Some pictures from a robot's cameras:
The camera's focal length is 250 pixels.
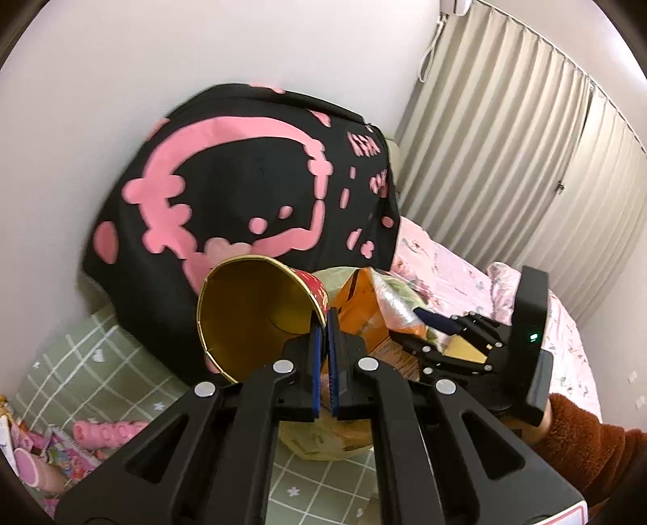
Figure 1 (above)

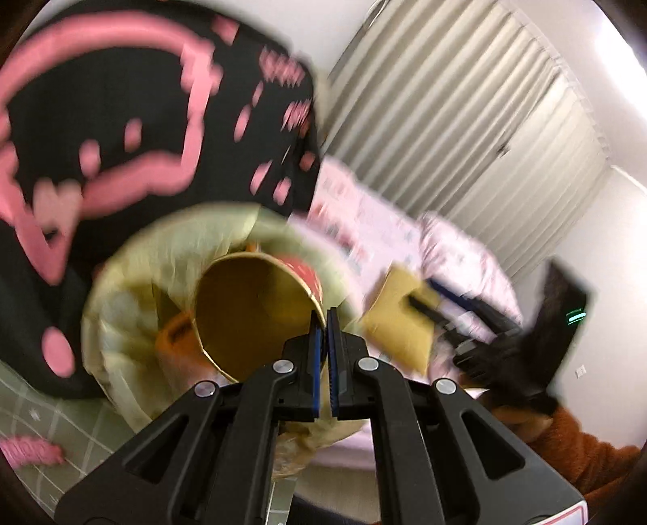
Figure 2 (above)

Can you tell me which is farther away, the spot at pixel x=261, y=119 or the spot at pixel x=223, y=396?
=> the spot at pixel x=261, y=119
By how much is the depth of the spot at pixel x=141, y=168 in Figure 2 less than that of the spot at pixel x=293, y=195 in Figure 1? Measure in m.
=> 0.144 meters
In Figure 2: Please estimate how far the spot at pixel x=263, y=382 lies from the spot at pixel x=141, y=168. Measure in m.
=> 0.192 meters
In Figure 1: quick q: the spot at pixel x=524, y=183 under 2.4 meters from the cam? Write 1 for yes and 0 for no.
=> 1
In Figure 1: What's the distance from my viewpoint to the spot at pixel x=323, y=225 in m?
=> 0.379 meters
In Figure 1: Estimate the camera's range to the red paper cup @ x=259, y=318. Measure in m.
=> 0.148 meters
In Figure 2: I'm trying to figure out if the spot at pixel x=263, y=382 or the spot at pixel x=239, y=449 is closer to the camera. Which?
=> the spot at pixel x=239, y=449
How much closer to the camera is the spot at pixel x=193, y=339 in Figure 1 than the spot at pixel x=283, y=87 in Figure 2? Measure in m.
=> 0.187 meters
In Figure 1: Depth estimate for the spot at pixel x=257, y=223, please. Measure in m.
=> 0.266 meters
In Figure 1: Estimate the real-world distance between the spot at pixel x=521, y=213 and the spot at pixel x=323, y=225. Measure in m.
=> 1.881 meters
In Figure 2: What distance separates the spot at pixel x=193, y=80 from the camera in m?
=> 0.168 meters
